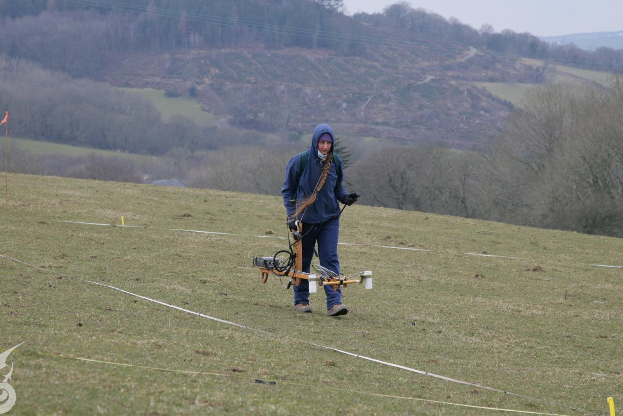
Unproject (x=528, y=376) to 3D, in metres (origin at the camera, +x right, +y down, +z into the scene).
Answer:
(2.42, 1.88, 14.57)

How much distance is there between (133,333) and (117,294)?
447 centimetres

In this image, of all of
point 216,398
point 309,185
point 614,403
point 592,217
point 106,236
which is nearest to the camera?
point 216,398

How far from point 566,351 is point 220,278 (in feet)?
26.3

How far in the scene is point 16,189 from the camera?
131 ft

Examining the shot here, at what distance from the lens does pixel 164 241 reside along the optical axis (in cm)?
2959

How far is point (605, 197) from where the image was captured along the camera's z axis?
77.7 metres

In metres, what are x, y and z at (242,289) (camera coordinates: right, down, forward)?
(-1.18, 1.39, 22.23)

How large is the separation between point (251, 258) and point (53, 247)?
4641mm

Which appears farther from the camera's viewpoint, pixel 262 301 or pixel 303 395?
pixel 262 301

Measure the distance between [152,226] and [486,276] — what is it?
9.42m

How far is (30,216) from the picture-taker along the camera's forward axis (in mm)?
32105

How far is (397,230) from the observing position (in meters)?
40.0

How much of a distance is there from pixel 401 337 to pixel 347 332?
0.72m

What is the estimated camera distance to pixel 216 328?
16.0m

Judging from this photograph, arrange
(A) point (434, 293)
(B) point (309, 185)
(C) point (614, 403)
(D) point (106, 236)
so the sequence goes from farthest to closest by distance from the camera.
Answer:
(D) point (106, 236), (A) point (434, 293), (B) point (309, 185), (C) point (614, 403)

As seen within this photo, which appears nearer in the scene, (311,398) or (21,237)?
(311,398)

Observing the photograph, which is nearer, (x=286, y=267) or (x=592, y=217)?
(x=286, y=267)

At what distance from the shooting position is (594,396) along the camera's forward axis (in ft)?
44.3

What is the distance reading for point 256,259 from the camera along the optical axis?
20.3 meters

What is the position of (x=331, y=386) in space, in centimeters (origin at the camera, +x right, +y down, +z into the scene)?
(18, 162, 1190)

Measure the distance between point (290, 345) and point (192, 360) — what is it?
8.29 ft

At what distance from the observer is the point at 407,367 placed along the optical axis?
46.3 ft
